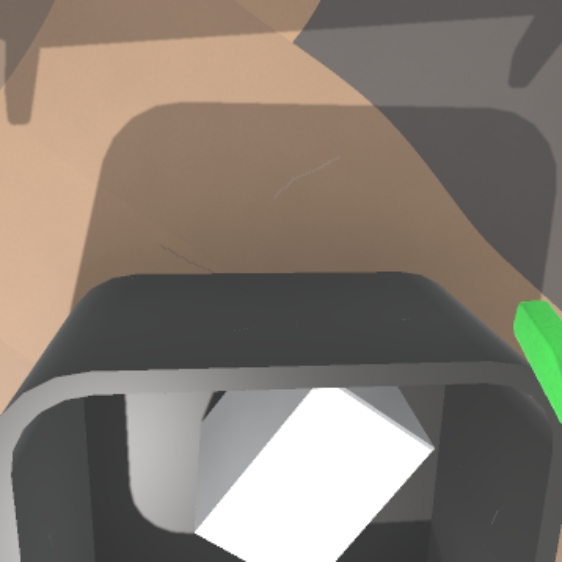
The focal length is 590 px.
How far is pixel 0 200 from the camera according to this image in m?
0.146

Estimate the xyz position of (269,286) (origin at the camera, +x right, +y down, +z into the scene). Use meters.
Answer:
(-0.003, 0.001, 0.148)

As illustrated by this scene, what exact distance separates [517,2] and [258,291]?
0.097 meters

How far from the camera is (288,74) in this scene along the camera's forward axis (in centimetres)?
14.4

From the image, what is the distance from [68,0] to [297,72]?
56 millimetres

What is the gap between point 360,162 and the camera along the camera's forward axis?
5.99 inches

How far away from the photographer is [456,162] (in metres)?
0.155

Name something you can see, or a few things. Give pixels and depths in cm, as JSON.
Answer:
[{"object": "block", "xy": [302, 473], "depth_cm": 12.4}]

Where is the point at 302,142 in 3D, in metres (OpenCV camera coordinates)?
(0.006, -0.036, 0.149)

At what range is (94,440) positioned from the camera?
166 mm

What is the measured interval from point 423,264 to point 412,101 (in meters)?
0.044

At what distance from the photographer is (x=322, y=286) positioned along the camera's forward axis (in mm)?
149

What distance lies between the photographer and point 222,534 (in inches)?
5.00

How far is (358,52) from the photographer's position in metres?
0.144
